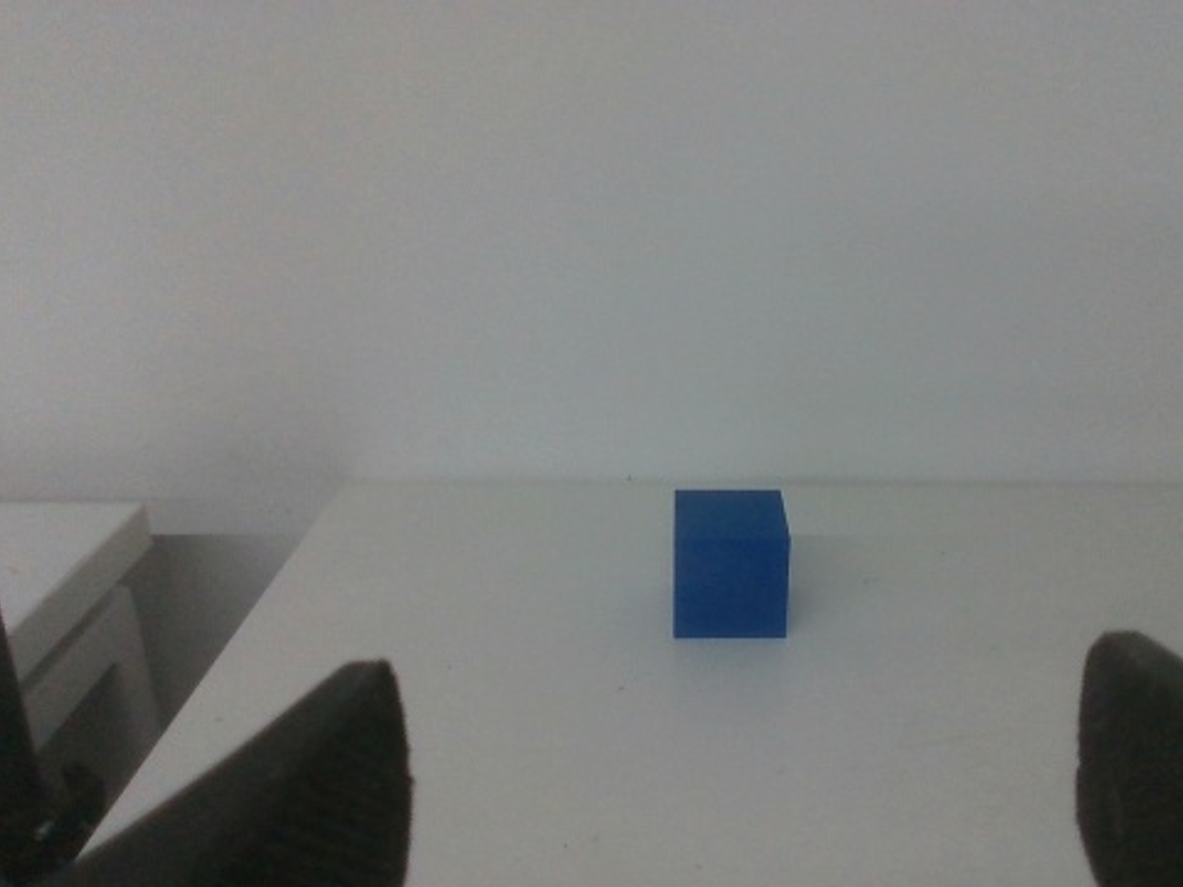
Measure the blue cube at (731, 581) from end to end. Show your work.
Actual size: about 6.8 cm
Edge pixels: (731, 491), (731, 636)
Apparent size = 636 - 491 = 145 px
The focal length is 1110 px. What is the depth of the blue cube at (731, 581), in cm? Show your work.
Distance from the camera = focal length * actual size / apparent size = 1110 * 6.8 / 145 = 52.1 cm
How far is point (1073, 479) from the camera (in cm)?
65.2
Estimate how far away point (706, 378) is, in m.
0.63
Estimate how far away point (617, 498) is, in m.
0.64
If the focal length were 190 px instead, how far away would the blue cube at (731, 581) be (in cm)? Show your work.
Distance from the camera = focal length * actual size / apparent size = 190 * 6.8 / 145 = 8.9 cm
